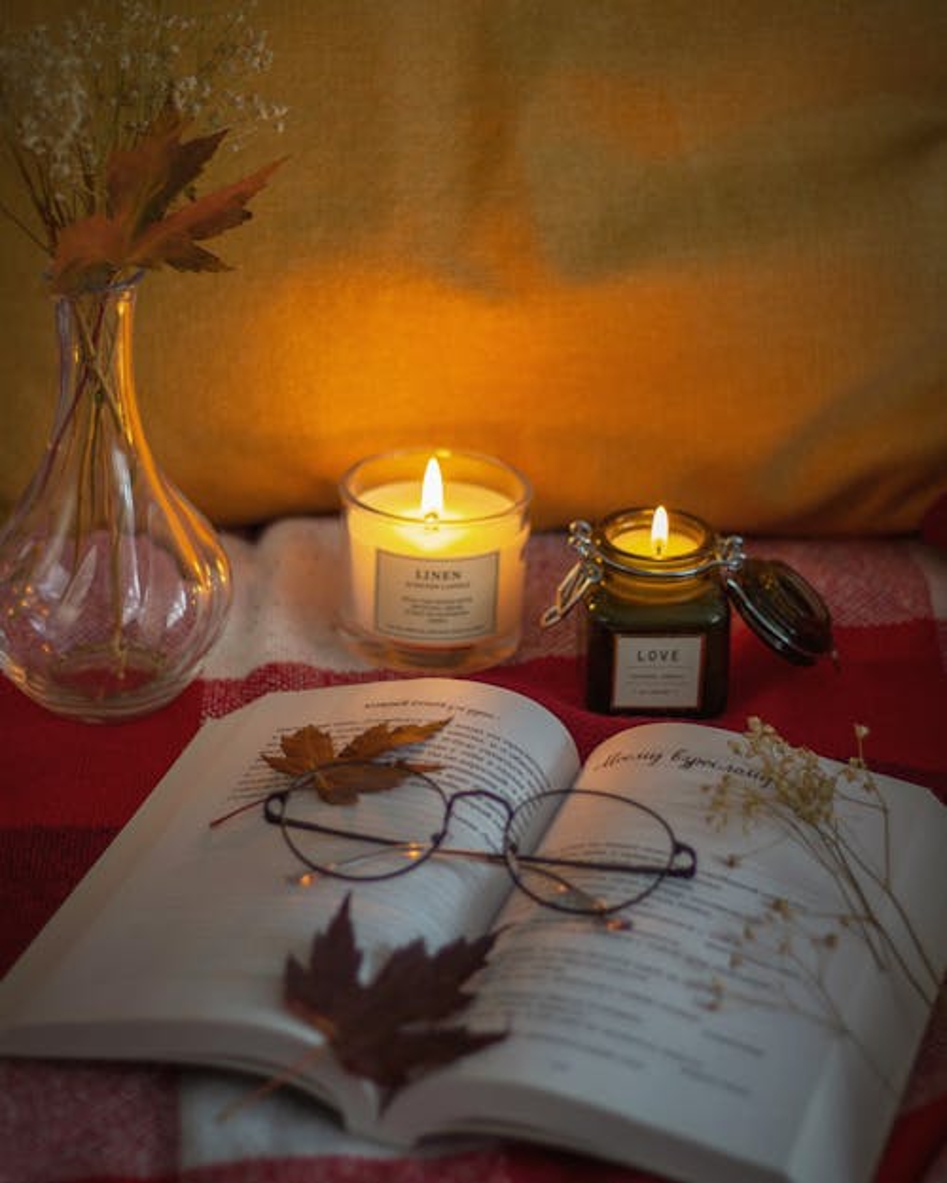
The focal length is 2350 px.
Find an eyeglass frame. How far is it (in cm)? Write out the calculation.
Location: (483, 856)
Endpoints: (264, 814), (696, 867)
Size in the image = √((696 - 264)² + (867 - 814)²) = 435 px
Actual size ≈ 13.5 cm
Depth = focal length × actual size / size in the image = 2350 × 13.5 / 435 = 72.9 cm
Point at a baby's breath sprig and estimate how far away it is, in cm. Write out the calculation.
Location: (826, 839)
Endpoints: (747, 729), (936, 994)
Size in the image = √((936 - 747)² + (994 - 729)²) = 325 px
Actual size ≈ 10.2 cm
Depth = focal length × actual size / size in the image = 2350 × 10.2 / 325 = 73.8 cm
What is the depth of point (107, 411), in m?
0.80
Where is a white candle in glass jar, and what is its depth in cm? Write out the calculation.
Location: (436, 557)
Endpoints: (425, 455), (449, 663)
Size in the image = √((449 - 425)² + (663 - 455)²) = 209 px
Actual size ≈ 7.9 cm
Depth = focal length × actual size / size in the image = 2350 × 7.9 / 209 = 88.8 cm
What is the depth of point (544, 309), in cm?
92.6
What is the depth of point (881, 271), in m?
0.92
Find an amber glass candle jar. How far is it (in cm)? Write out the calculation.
Location: (678, 612)
Endpoints: (557, 600), (830, 627)
Size in the image = √((830 - 557)² + (627 - 600)²) = 274 px
Actual size ≈ 9.8 cm
Depth = focal length × actual size / size in the image = 2350 × 9.8 / 274 = 84.1 cm
